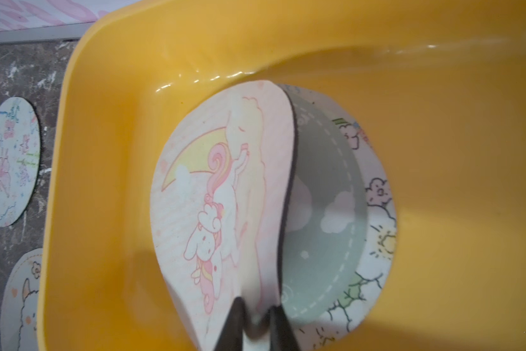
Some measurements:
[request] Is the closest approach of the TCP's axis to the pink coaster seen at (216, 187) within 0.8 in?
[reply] nope
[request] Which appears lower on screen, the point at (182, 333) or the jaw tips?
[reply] In the 2D image, the point at (182, 333) appears lower than the jaw tips.
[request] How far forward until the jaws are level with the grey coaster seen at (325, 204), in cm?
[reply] 5.5 cm along the approach axis.
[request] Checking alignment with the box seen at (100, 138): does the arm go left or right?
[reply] Left.
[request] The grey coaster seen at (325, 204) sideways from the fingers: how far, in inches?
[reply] From here, 1.7 in right.
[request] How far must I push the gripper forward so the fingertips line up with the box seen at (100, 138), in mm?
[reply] Around 109 mm to go.
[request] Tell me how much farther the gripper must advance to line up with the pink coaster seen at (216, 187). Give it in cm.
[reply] Looks like 7.6 cm.
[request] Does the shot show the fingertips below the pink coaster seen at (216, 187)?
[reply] Yep.
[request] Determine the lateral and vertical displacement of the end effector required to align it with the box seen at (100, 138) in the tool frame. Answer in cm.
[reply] Go 13.7 cm left and 2.5 cm up.
